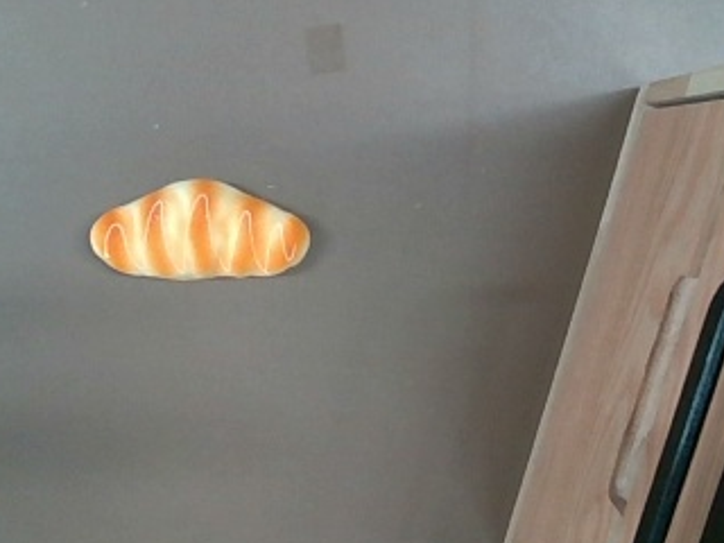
With the wrist camera held in place, toward which side should the toy bread be moved to centre it horizontally in the image? Answer in JSON. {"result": "right"}
Estimate the width of the toy bread: is it below 10 centimeters? Answer in JSON. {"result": true}
